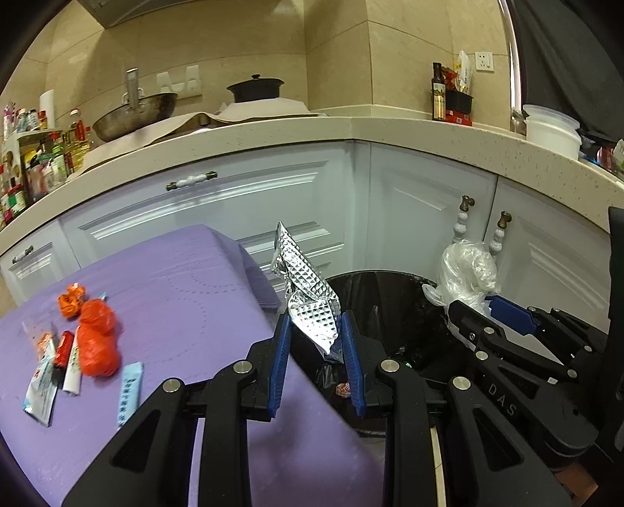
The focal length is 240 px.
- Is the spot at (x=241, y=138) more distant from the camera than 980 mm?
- no
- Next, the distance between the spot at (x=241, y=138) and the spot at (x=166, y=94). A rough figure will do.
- 377 mm
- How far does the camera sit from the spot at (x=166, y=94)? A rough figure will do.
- 481 mm
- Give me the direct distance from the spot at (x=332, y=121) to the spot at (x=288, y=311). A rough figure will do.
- 530 mm
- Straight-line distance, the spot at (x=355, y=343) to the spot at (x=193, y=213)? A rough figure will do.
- 526 mm
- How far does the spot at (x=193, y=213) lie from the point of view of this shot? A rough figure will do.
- 498 mm
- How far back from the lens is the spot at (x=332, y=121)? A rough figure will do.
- 506 mm
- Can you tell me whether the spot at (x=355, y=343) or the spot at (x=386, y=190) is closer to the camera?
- the spot at (x=355, y=343)
